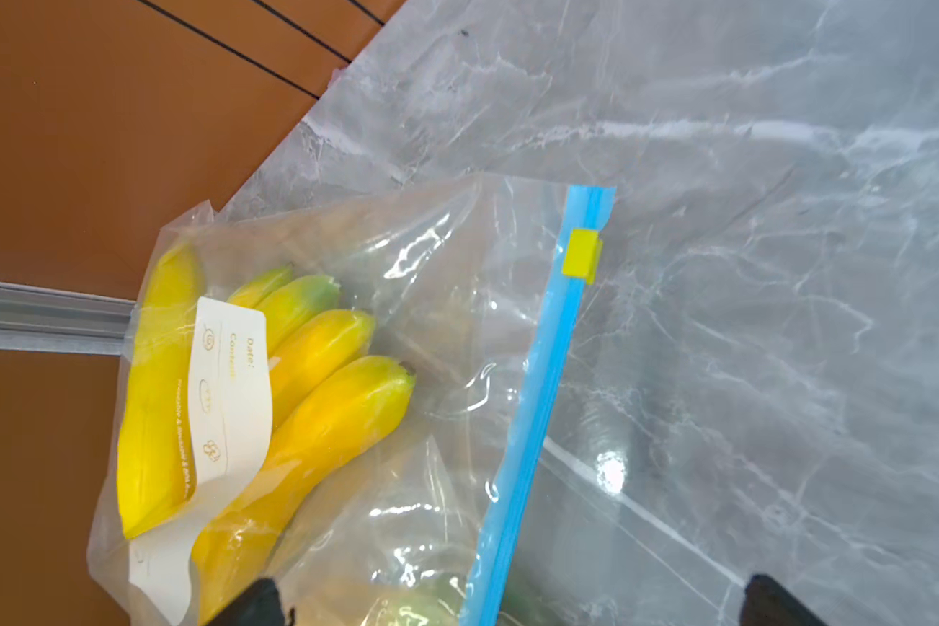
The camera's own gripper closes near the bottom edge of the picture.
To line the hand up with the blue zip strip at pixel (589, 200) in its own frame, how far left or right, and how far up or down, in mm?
right 23, up 53
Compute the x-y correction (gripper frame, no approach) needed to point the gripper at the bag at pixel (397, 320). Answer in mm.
left 62, down 23
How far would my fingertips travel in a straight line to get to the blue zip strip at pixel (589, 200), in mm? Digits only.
108
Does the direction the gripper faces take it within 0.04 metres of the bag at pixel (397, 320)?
nope
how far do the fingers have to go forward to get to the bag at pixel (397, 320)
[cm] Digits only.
16.6
